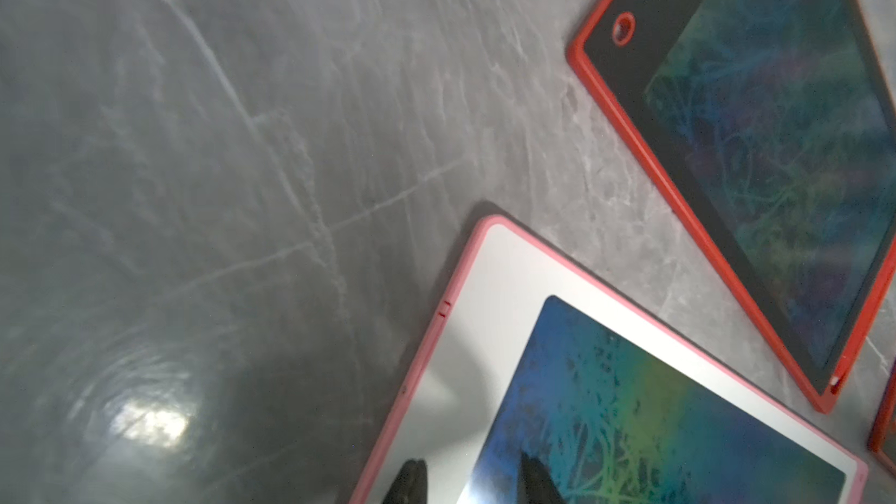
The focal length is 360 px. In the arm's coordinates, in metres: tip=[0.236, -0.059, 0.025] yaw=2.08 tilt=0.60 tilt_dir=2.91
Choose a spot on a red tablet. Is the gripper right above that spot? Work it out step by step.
Red tablet: at (721, 56)
Going straight down, the gripper lands at: (466, 449)
Gap right in the picture ≈ 0.103 m
Gap up in the picture ≈ 0.125 m
Picture right, in the arm's axes = (cos(yaw), sin(yaw)) = (cos(2.08), sin(2.08)) = (-0.487, 0.873)
Picture up, in the arm's axes = (-sin(yaw), cos(yaw)) = (-0.873, -0.487)
Move = gap right × picture right + gap up × picture up = 0.103 × (-0.487, 0.873) + 0.125 × (-0.873, -0.487) = (-0.159, 0.029) m
Target = tip + move = (0.236, -0.059) + (-0.159, 0.029) = (0.077, -0.030) m
Distance to move = √((-0.159)² + 0.029²) = 0.162 m
Lined up (within 0.02 m)? 0.162 ≥ 0.02, so no
